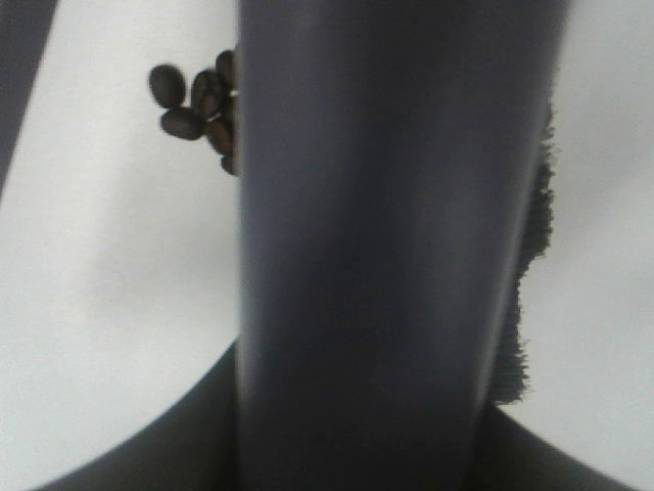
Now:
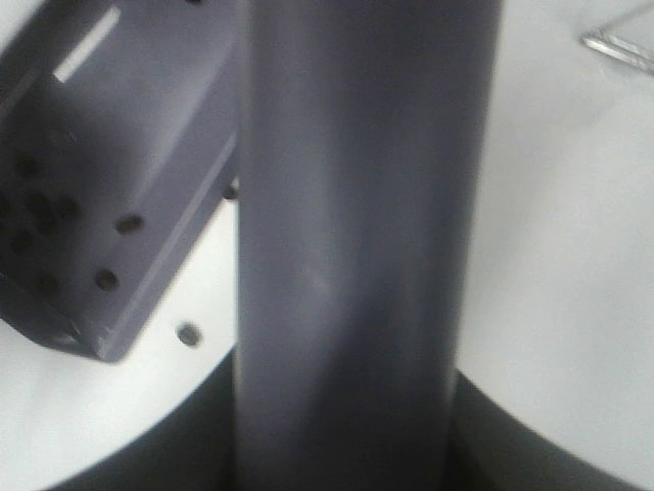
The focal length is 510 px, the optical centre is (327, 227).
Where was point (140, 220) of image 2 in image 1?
out of view
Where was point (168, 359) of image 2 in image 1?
[18, 325]
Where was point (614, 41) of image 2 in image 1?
out of view
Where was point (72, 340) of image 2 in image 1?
out of view
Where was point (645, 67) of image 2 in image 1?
out of view
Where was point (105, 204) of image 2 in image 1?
out of view
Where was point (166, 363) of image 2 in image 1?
[16, 332]
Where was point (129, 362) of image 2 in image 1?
out of view
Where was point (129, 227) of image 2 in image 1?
out of view
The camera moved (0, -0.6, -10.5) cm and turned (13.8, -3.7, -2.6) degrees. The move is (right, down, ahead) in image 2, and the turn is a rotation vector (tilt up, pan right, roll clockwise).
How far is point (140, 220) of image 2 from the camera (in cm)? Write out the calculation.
Same point in image 1: out of view, so can't triangulate
Estimated depth ≈ 22.2 cm
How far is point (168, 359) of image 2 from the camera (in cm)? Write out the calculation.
Same point in image 1: (18, 325)
Lens distortion: small
With the camera's turn undone = (18, 325) rotated by (-13.8, 3.7, 2.6) degrees = (34, 440)
Shift in x = 34 − 168 = -134 px
Pixels from centre = 34 − 327 = -293 px
Depth = (focal length × move right − pixels from centre × move ahead) ÷ shift = (510 × 0 − (-293) × (-10.5)) ÷ (-134) = (0 − 3076.5) ÷ (-134) = -3076.5 ÷ (-134) = 23.0 cm
